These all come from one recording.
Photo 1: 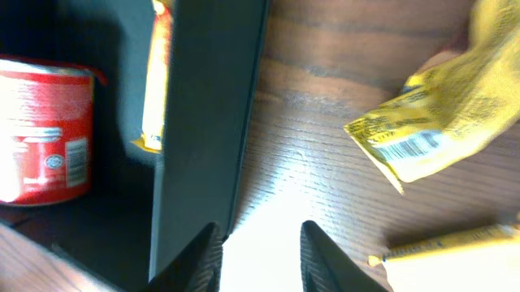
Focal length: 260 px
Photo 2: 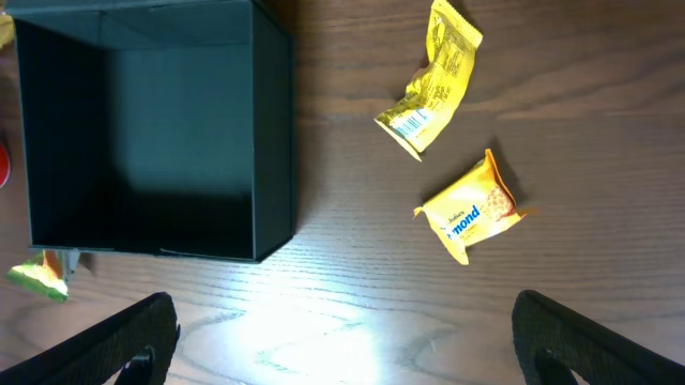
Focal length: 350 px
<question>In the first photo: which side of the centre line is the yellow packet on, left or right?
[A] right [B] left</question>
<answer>A</answer>
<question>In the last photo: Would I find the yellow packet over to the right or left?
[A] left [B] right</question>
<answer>B</answer>
